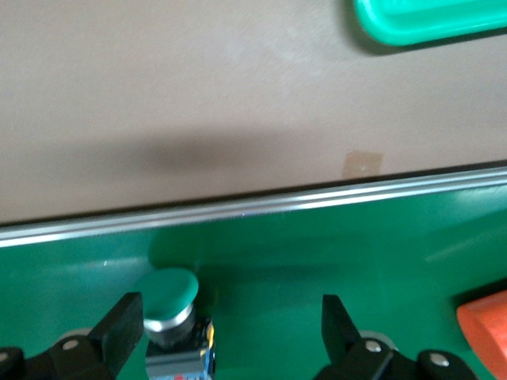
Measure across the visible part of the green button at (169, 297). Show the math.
Physical size ~ 3.2 cm
Opposite edges: (158, 270), (177, 314)
Size in pixels = sqrt((177 - 158)**2 + (314 - 270)**2) = 48 px
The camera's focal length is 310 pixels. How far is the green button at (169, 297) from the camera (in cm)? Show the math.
Distance from the camera = focal length * physical size / size in pixels = 310 * 3.2 / 48 = 20.7 cm
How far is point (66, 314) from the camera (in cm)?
21.6
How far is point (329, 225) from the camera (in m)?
0.194
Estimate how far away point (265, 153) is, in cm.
23.4
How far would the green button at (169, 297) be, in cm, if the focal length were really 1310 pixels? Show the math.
Distance from the camera = focal length * physical size / size in pixels = 1310 * 3.2 / 48 = 87.3 cm
